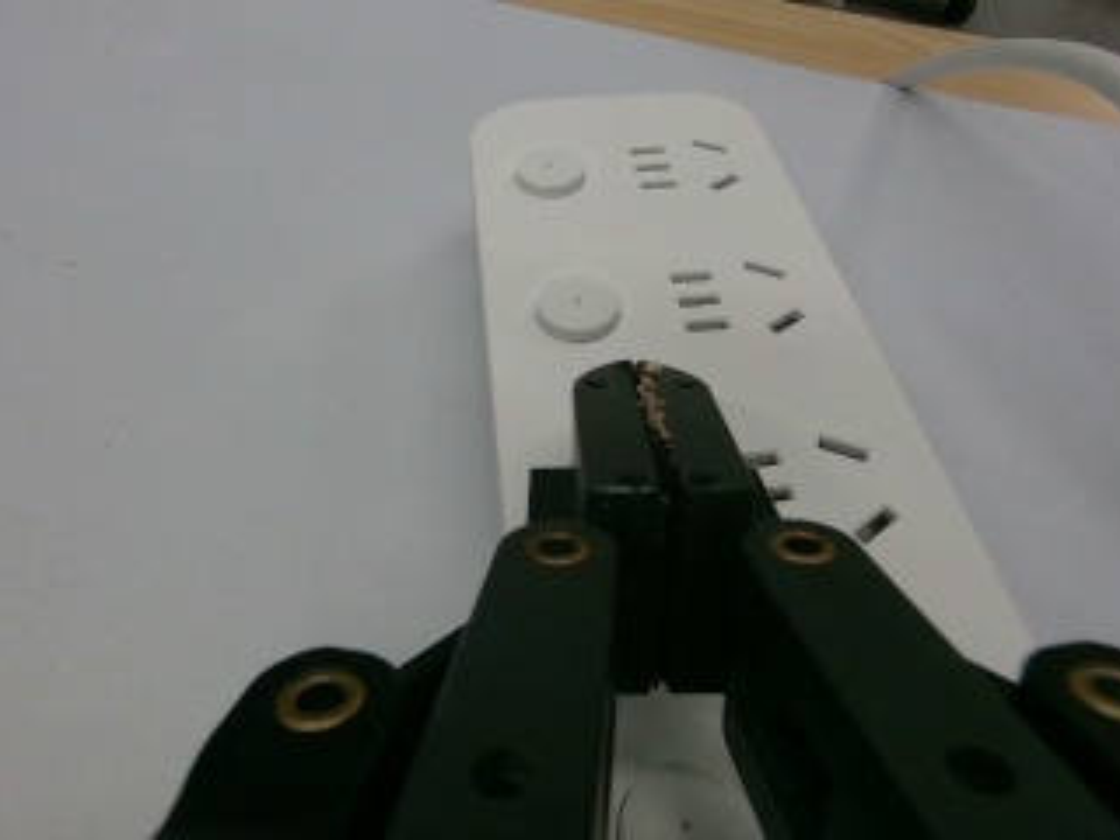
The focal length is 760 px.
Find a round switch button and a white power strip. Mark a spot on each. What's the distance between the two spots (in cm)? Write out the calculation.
Round switch button: at (579, 313), depth ≈ 12.8 cm
White power strip: at (666, 295), depth ≈ 13.4 cm
Offset in the image plane ≈ 1.6 cm
Depth offset = 13.4 - 12.8 = 0.6 cm
Total distance = √(offset in the image plane² + depth offset²) = √(1.6² + 0.6²) = 1.7 cm
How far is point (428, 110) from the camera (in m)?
0.243
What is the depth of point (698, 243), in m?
0.143
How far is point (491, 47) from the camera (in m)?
0.271
